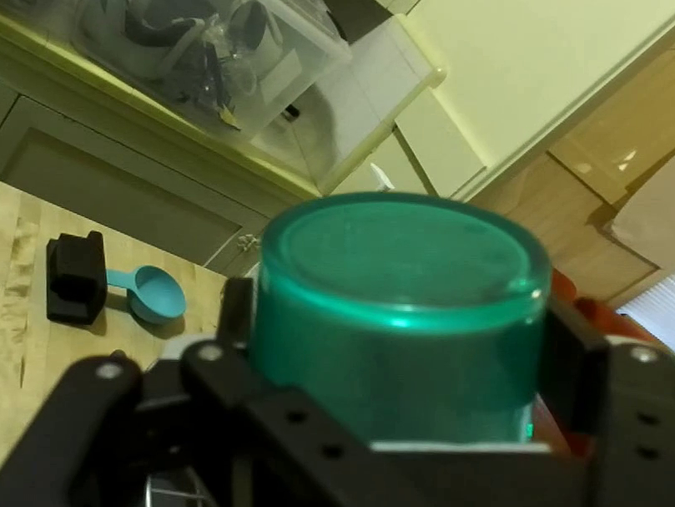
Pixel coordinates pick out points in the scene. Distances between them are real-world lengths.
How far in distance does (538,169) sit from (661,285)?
941 mm

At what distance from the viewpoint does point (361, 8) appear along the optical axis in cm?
133.2

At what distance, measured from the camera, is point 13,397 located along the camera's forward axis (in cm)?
48.8

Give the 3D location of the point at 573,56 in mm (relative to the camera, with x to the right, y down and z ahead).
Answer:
(351, -296, 962)

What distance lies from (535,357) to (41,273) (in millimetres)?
564

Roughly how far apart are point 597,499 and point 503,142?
97.1 centimetres

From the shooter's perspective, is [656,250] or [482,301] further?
[656,250]

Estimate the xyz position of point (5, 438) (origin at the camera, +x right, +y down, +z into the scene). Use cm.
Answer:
(-26.3, 14.7, 46.2)

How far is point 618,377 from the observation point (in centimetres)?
11.7

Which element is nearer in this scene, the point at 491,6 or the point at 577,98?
the point at 577,98

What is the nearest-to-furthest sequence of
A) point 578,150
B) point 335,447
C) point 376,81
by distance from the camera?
point 335,447 < point 376,81 < point 578,150

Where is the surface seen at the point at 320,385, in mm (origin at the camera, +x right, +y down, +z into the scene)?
(-4, 29, 135)

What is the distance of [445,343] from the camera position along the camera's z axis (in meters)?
0.131

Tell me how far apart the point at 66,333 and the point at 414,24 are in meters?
0.997

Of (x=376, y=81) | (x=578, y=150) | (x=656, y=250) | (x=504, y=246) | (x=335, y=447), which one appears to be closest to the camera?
(x=335, y=447)

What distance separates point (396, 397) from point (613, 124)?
2293mm

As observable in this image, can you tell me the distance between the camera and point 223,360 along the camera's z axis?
0.117 m

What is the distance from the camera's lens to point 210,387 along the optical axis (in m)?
0.108

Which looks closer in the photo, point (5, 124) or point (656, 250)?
point (5, 124)

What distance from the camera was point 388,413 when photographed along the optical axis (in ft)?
0.444

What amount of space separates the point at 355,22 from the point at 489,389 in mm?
1326

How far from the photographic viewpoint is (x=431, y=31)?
4.066ft

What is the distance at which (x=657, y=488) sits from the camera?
0.084m
